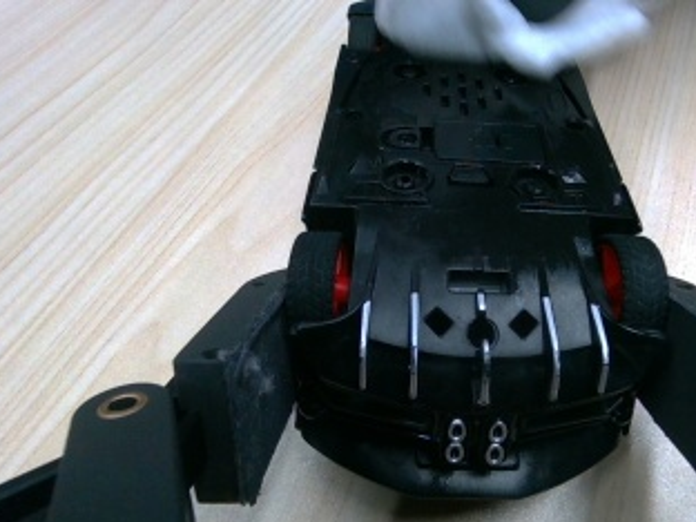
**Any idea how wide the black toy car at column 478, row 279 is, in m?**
0.060 meters.

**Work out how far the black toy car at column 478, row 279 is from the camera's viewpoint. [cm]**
7.8 centimeters.

